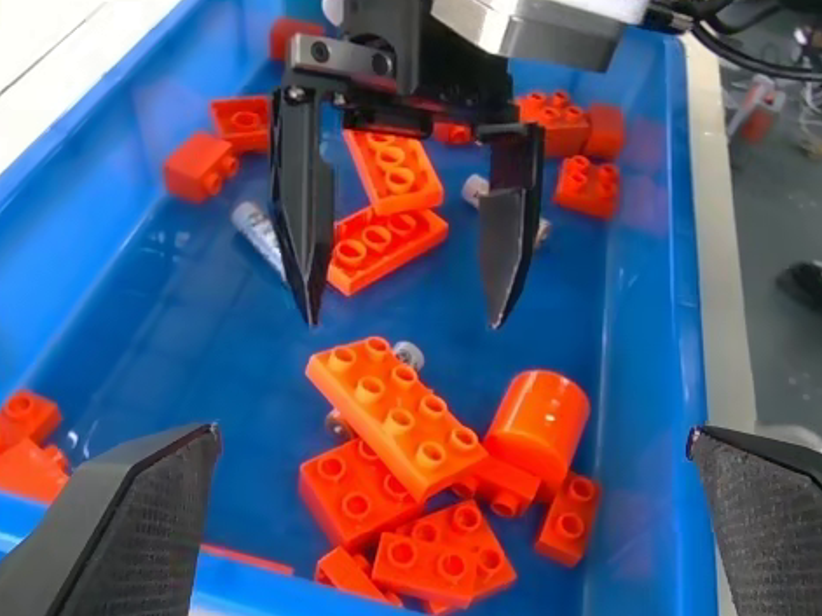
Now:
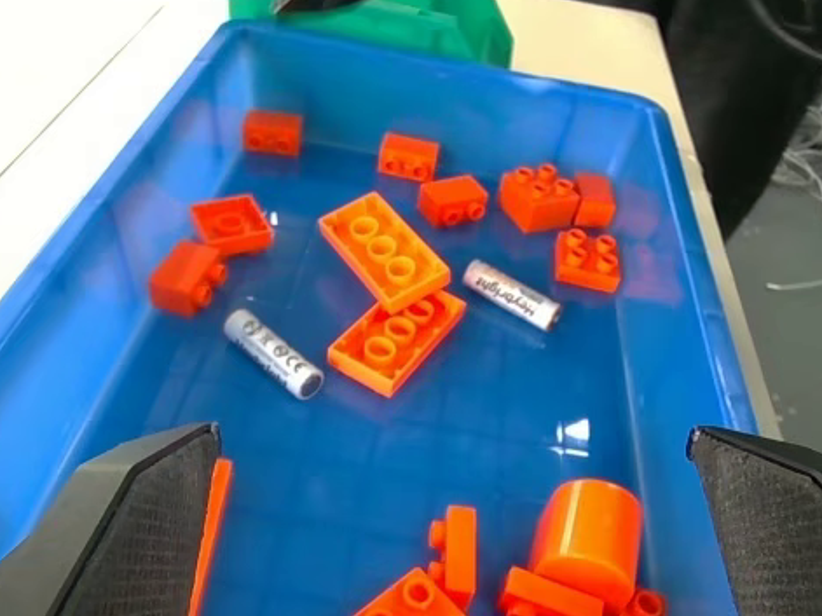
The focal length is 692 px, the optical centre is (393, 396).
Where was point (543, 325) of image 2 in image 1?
hidden
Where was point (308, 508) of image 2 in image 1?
[284, 377]
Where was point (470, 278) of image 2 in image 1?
[467, 191]
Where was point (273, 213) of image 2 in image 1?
hidden
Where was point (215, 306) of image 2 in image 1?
[224, 195]
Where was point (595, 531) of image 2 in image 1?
[538, 414]
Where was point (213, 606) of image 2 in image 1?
hidden
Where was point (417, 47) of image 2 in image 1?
out of view
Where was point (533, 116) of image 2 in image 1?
hidden
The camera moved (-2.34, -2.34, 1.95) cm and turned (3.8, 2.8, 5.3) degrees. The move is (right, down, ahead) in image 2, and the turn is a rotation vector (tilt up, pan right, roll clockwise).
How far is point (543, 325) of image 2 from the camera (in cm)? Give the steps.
In image 1: hidden, so can't triangulate
Estimated depth ≈ 29.6 cm
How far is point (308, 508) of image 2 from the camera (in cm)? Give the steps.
In image 1: (284, 377)
Lens distortion: small
With the camera's turn undone = (284, 377) rotated by (-3.8, -2.8, -5.3) degrees = (250, 435)
Shift in y = 435 - 508 = -73 px
Pixels from centre = 435 - 396 = 39 px
Depth = (focal length × move down - pixels from centre × move ahead) / shift = (692 × (-2.34) - 39 × 1.95) / (-73) = (-1619.28 - 76.05) / (-73) = -1695.33 / (-73) = 23.2 cm
